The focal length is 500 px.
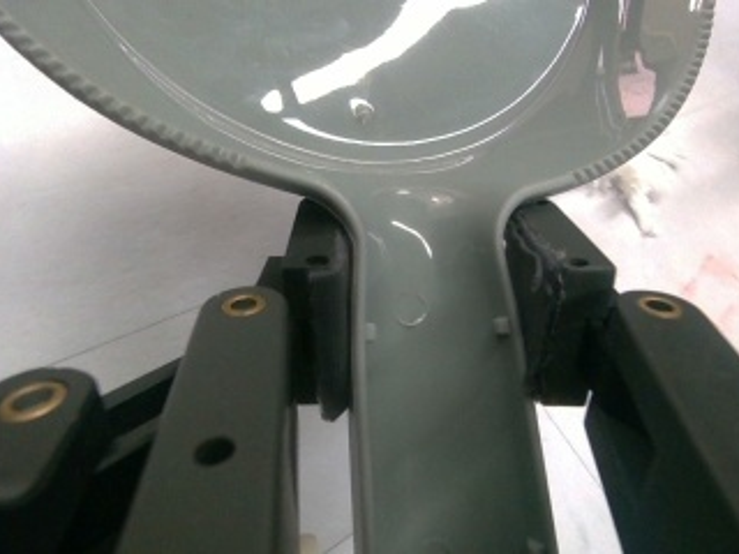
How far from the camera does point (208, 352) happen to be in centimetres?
6.8

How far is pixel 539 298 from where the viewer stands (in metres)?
0.085

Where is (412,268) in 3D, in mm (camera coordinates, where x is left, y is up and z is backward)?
(-8, 2, -95)

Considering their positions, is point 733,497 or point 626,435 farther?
point 626,435

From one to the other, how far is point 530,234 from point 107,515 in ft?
0.255

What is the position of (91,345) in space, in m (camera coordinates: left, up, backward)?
(0.090, -0.022, -0.166)

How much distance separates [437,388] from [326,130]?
61mm

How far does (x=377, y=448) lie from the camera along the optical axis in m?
0.084

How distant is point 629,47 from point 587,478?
0.148m

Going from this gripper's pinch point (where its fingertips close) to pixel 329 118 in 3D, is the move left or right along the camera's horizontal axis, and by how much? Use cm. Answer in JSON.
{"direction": "left", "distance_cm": 1.8}

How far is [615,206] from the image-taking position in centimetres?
26.5

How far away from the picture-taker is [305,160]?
0.106 meters

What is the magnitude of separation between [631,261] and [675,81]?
145 mm

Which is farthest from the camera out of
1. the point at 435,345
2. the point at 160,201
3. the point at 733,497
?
the point at 160,201

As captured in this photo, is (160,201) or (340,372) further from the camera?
(160,201)

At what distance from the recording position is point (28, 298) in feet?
0.554

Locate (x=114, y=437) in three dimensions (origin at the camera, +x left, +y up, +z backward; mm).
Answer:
(34, -21, -68)

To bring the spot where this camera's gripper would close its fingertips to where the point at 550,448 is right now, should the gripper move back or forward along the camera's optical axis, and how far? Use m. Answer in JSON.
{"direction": "forward", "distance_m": 0.078}

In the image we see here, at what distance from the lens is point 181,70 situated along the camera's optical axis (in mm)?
105

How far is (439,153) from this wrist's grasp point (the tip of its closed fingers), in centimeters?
2.4

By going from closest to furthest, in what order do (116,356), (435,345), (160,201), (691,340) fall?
(691,340) < (435,345) < (116,356) < (160,201)

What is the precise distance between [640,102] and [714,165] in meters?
0.248

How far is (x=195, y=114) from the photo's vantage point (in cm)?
10.1

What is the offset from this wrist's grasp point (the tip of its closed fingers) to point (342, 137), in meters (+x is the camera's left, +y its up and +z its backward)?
(0.015, 0.026, -0.003)

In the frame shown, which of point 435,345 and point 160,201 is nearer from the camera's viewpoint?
point 435,345

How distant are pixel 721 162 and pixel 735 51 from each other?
16.4 cm

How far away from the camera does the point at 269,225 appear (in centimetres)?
20.6
